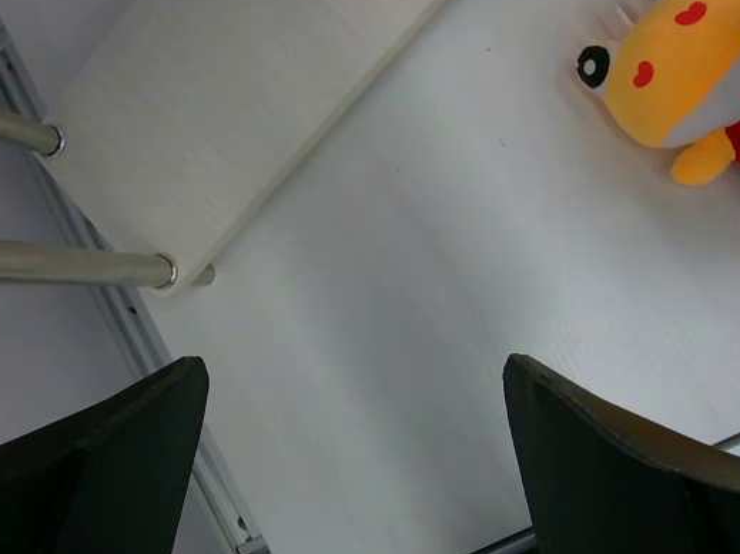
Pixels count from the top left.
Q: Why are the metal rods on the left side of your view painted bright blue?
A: They aren't blue; they're silvery metal.
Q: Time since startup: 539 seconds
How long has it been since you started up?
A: It has been 539 seconds since I started up.
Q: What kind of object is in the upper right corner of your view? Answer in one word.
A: Toy
Q: How far apart are the shelf at pixel column 244, row 84 and pixel column 77, row 493 in real space, point to point?
A: 0.401 meters
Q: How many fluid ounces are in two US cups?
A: 16 fluid ounces
Q: What is the distance between the camera and the shelf at pixel column 244, row 84?
A: 0.433 meters
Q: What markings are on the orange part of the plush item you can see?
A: Red heart-like shapes
